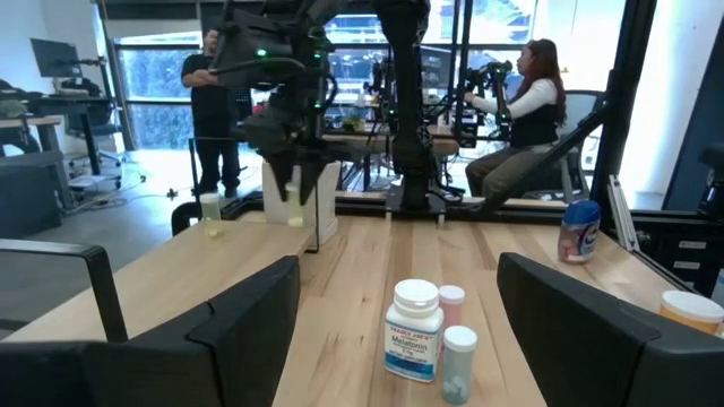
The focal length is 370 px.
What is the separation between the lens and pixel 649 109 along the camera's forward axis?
11.024 feet

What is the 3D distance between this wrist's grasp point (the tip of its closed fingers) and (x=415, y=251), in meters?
0.508

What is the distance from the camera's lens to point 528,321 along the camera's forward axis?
89 millimetres

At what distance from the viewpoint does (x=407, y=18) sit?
0.601 meters

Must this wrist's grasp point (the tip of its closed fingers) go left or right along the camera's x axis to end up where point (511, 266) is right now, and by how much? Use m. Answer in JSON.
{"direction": "right", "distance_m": 0.029}

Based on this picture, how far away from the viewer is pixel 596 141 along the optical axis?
2.460 ft

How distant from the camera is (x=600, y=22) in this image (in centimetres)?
349.7

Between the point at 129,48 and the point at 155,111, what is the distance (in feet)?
2.504

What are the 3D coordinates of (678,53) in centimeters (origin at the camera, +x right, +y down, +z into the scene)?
(270.6, -133.0, 313.7)

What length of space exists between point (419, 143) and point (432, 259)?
24.0 cm

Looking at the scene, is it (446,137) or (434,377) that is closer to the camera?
(434,377)

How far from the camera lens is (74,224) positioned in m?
3.045

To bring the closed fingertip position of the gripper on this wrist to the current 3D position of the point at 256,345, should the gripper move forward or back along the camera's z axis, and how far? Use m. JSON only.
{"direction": "back", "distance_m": 0.036}

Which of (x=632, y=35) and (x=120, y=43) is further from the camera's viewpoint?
(x=120, y=43)

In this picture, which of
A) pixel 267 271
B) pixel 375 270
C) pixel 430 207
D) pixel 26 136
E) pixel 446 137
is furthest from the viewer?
pixel 26 136

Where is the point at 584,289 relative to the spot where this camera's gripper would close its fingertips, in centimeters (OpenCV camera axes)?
(3.7, -0.1, -3.1)

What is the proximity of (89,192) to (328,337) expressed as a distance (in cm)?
411.1

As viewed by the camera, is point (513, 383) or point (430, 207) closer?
point (513, 383)

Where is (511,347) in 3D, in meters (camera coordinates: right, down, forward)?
(0.152, 0.146, 0.379)

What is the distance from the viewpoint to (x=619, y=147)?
68.2cm

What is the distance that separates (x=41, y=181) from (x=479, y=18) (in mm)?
4291

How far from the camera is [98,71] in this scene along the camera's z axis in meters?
3.704

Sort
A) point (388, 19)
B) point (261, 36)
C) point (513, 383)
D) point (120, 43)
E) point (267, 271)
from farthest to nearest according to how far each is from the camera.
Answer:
point (120, 43), point (388, 19), point (261, 36), point (513, 383), point (267, 271)

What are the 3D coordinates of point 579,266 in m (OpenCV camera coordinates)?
(0.328, 0.090, 0.557)

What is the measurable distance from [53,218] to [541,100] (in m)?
3.784

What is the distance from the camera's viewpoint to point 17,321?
5.852 feet

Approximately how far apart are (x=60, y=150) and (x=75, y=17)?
1.443 m
